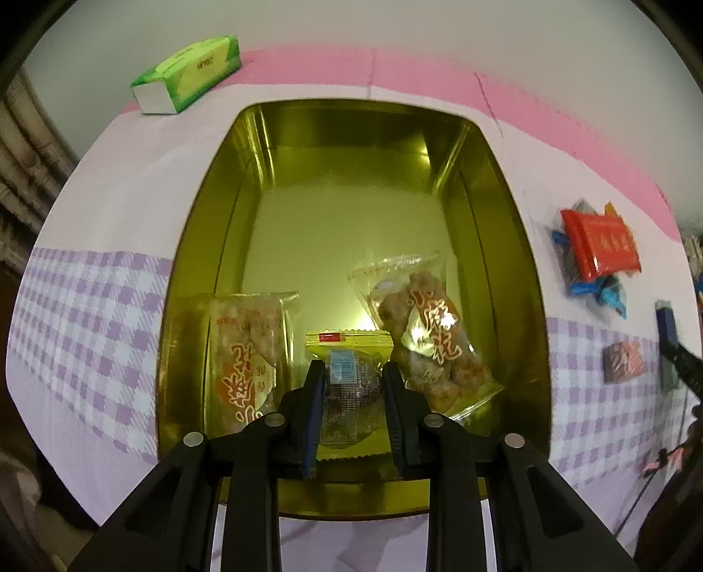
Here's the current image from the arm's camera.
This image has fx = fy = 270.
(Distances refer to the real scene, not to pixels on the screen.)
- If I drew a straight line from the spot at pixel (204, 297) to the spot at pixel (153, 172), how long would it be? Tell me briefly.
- Estimated: 17.0 cm.
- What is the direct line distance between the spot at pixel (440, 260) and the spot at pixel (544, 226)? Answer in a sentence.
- I get 12.2 cm.
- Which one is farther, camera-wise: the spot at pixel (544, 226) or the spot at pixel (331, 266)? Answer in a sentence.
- That's the spot at pixel (544, 226).
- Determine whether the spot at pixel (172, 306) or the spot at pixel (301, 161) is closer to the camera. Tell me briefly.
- Closer: the spot at pixel (172, 306)
